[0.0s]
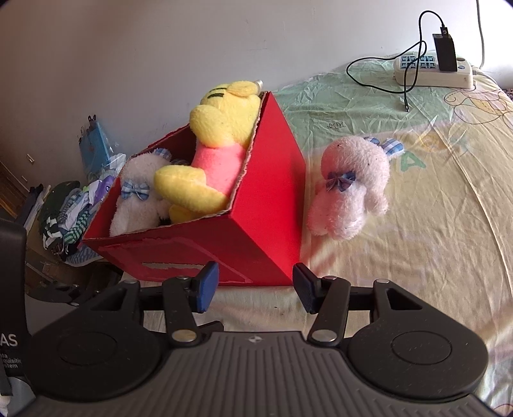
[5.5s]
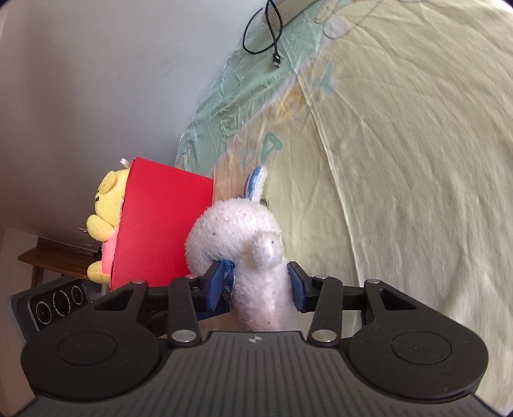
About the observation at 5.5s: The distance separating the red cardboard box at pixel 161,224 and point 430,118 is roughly 11.5 in.
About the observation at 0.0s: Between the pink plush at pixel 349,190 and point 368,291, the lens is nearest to point 368,291.
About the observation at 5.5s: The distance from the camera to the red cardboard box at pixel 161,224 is 11.1 in.
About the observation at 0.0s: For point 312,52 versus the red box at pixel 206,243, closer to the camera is the red box at pixel 206,243.
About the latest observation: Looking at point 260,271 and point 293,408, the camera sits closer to point 293,408.
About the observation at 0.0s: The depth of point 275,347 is 2.0 in.
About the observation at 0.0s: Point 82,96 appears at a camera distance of 26.7 in.
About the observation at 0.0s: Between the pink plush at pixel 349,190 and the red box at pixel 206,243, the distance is 5.9 in.
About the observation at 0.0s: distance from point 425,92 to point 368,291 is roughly 16.6 in
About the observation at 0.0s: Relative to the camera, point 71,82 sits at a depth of 24.5 in.
